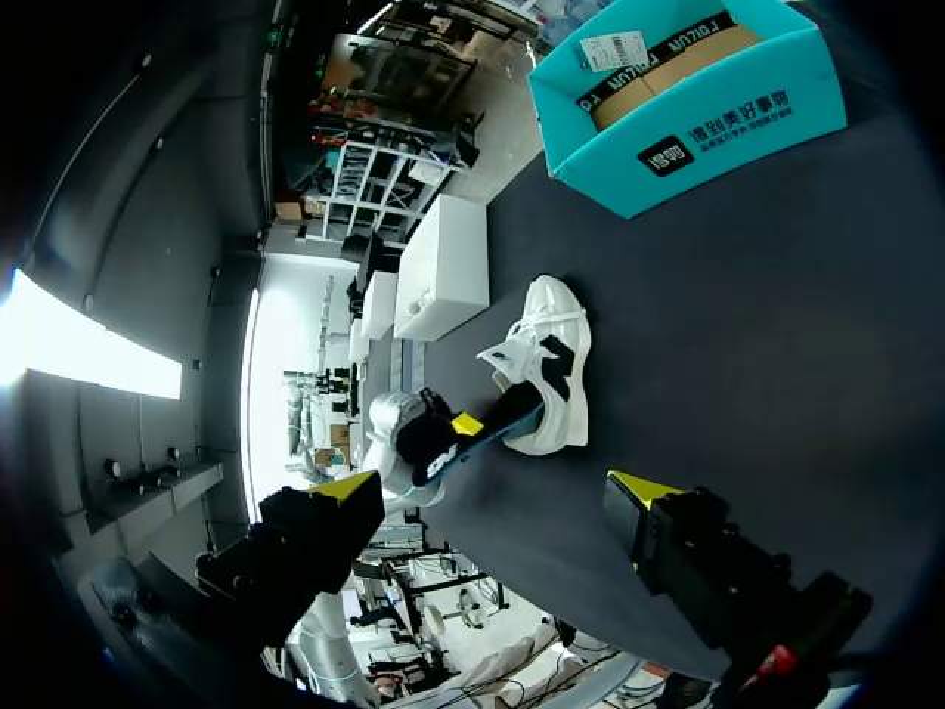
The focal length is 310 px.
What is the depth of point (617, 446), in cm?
40.0
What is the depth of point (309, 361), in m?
4.143
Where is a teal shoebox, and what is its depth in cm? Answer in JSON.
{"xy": [635, 163], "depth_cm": 27.8}
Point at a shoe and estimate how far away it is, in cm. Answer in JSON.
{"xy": [542, 353], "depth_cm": 44.2}
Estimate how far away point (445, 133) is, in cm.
273.6
